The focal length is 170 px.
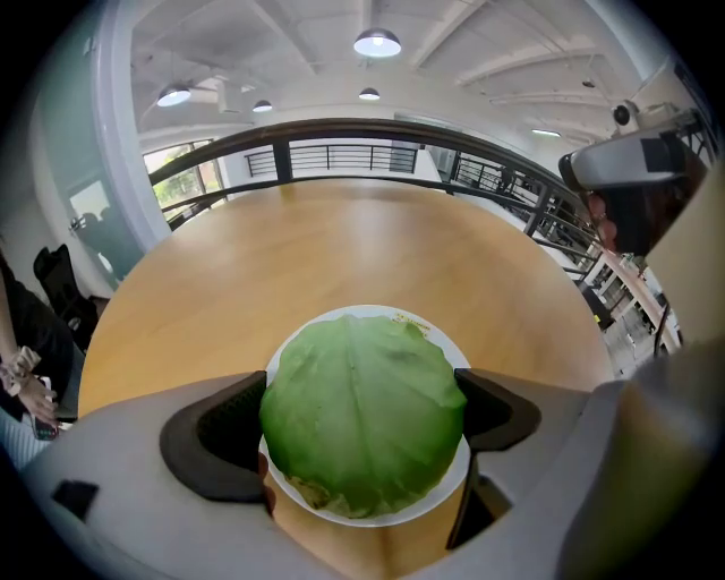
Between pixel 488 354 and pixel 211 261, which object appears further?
pixel 211 261

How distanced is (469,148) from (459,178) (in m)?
6.57

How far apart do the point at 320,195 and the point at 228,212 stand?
260 millimetres

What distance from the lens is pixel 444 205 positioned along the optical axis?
40.3cm

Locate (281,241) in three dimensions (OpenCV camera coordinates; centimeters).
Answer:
(-12.5, -7.3, 24.9)

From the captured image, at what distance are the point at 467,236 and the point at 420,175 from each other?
593.4 cm

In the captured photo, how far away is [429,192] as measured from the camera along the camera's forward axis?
1.658 feet

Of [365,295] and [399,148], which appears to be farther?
[399,148]

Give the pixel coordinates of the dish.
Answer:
[340, 313]

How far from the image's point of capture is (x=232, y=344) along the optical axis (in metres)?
0.13

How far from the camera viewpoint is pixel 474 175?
439.6cm

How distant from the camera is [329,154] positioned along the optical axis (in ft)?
15.44

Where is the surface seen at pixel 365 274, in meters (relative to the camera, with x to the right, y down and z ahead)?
(0.005, -0.016, 0.197)

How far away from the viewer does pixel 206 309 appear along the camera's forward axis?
0.15 metres

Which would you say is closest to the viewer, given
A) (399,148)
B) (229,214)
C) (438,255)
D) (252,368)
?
(252,368)

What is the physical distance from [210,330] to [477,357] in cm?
25.4

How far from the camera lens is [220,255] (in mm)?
227

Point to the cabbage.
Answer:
(363, 414)

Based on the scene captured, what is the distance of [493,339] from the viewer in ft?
0.45
